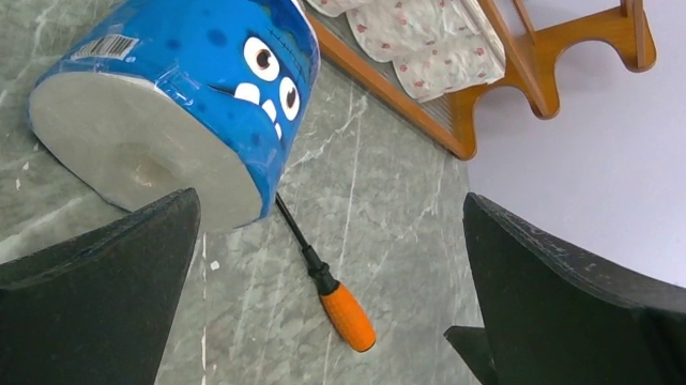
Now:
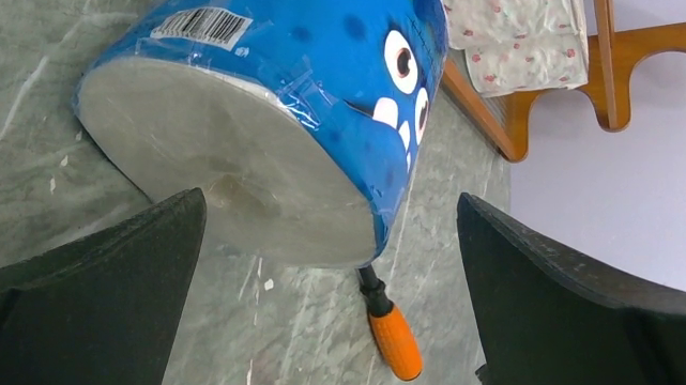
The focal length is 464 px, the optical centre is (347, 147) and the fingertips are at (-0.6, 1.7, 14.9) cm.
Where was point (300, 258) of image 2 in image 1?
[213, 217]
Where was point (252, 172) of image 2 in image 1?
[156, 146]
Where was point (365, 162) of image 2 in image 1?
[229, 125]
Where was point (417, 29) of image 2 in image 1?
[276, 35]
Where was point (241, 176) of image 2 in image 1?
[150, 152]
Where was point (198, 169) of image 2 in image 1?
[121, 153]
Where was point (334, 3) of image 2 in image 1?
[200, 22]
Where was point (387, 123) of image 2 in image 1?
[249, 100]
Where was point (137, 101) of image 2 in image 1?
[67, 105]
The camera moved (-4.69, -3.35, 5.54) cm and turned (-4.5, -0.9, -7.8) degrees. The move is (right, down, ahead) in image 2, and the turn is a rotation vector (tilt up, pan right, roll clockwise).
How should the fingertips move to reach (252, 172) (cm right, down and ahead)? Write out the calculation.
Same point in image 1: (156, 146)
Lens distortion: small
Corrected for the turn = (156, 146) rotated by (4.5, 0.9, 7.8) degrees = (168, 84)
Shift in y = 84 - 172 = -88 px
Pixels from centre = 84 - 147 = -63 px
Depth = (focal length · move down - pixels from centre · move ahead) / shift = (464 · (-3.35) - (-63) · 5.54) / (-88) = (-1554.4 - (-349.02)) / (-88) = -1205.38 / (-88) = 13.7 cm
Right of the camera = (x - centre x) · depth / focal length = (252 - 347) · 13.7 / 464 = -2.8 cm
Down from the camera = (y - centre y) · depth / focal length = (172 - 147) · 13.7 / 464 = 0.7 cm
Offset = (right, down, depth) - fingertips = (-2.8, 0.7, 13.7) - (-0.6, 1.7, 14.9) = (-2.2, -1.0, -1.2) cm
Between the fingers? maybe
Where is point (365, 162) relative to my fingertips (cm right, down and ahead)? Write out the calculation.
Same point in image 1: (229, 125)
Lens distortion: small
Corrected for the turn = (229, 125) rotated by (4.5, 0.9, 7.8) degrees = (242, 73)
Shift in x = 242 - 365 = -123 px
Pixels from centre = 242 - 347 = -105 px
Depth = (focal length · move right - pixels from centre · move ahead) / shift = (464 · (-4.69) - (-105) · 5.54) / (-123) = (-2176.16 - (-581.7)) / (-123) = -1594.46 / (-123) = 13.0 cm
Right of the camera = (x - centre x) · depth / focal length = (365 - 347) · 13.0 / 464 = 0.5 cm
Down from the camera = (y - centre y) · depth / focal length = (162 - 147) · 13.0 / 464 = 0.4 cm
Offset = (right, down, depth) - fingertips = (0.5, 0.4, 13.0) - (-0.6, 1.7, 14.9) = (1.1, -1.3, -1.9) cm
Between the fingers? no
